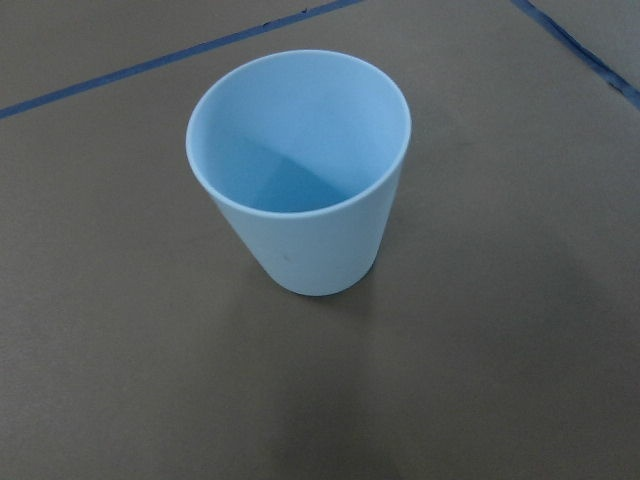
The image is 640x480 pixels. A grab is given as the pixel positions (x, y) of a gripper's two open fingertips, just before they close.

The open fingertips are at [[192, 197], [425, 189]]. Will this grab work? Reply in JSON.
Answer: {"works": true}

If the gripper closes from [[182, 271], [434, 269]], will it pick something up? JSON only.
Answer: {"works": false, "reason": "slips"}

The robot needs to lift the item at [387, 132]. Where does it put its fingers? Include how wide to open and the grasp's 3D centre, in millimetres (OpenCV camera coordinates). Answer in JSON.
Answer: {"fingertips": [[190, 197], [426, 157]], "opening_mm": 90, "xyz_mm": [-5, -25, 175]}

